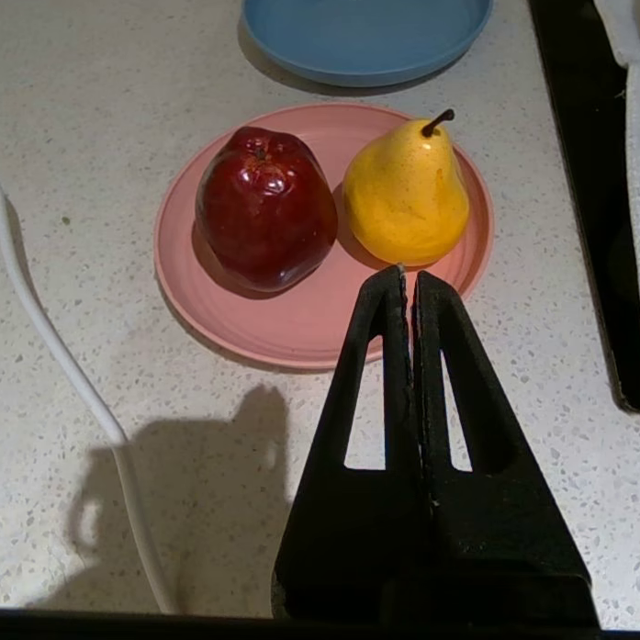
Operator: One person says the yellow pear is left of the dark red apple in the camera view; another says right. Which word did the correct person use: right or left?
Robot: Right.
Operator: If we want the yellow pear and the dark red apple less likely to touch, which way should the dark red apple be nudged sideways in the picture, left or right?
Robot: Left.
